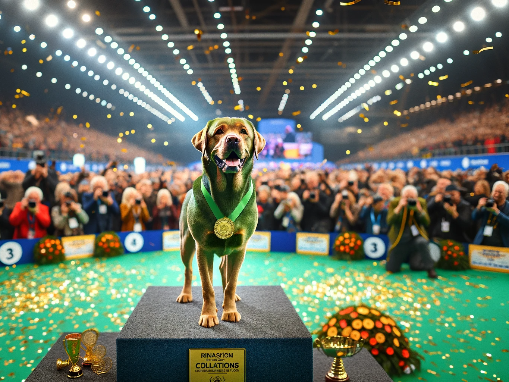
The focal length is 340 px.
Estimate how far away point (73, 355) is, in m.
2.314
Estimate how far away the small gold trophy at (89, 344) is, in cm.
239.1
